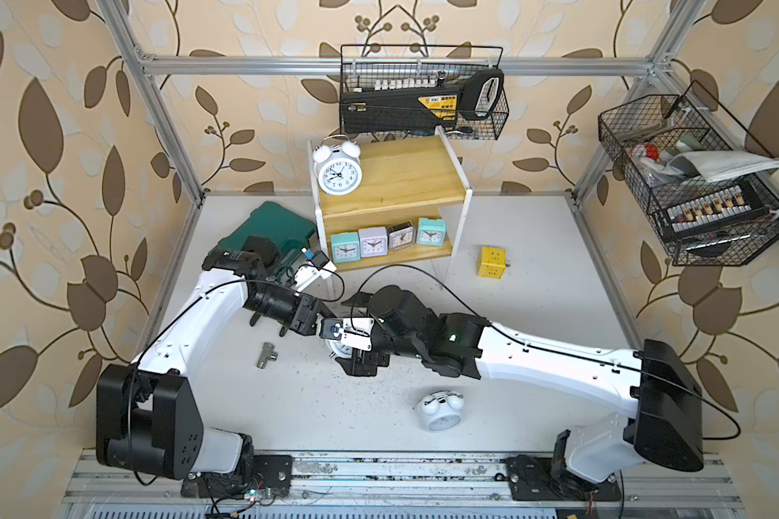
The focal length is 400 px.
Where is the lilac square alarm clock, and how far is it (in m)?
(373, 241), 0.861 m
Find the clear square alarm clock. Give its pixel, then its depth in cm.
(400, 236), 87.5 cm
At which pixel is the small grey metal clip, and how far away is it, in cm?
(268, 352), 89.9 cm
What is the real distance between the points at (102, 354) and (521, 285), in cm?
98.3
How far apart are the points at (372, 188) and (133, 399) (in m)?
0.502
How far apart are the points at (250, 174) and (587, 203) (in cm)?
103.7
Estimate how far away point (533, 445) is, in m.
0.801
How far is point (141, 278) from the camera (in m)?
0.982
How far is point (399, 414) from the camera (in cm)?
83.4
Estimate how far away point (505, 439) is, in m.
0.808
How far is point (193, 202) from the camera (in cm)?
126.1
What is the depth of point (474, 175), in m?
1.201
